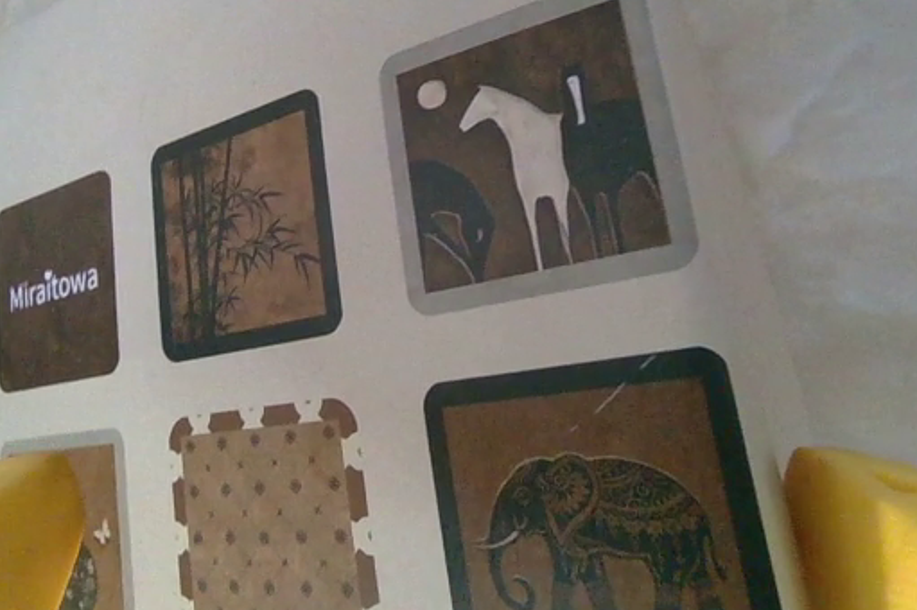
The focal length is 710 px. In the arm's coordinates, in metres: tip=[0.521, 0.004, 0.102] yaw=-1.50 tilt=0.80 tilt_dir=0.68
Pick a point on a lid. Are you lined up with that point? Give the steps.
Lid: pixel (370, 393)
Going straight down, the gripper lands at: (428, 487)
Gap right in the image ≈ -0.008 m
Gap up in the image ≈ 0.012 m
Image right, in the arm's axes = (cos(yaw), sin(yaw)) = (cos(-1.50), sin(-1.50)) = (0.071, -0.997)
Image up, in the arm's axes = (-sin(yaw), cos(yaw)) = (0.997, 0.071)
Move = gap right × image right + gap up × image up = -0.008 × (0.071, -0.997) + 0.012 × (0.997, 0.071) = (0.011, 0.009) m
New position = tip + move = (0.521, 0.004) + (0.011, 0.009) = (0.532, 0.013) m
Length of the move = √(0.011² + 0.009²) = 0.014 m
Lined up (within 0.02 m)? 0.014 < 0.02, so yes
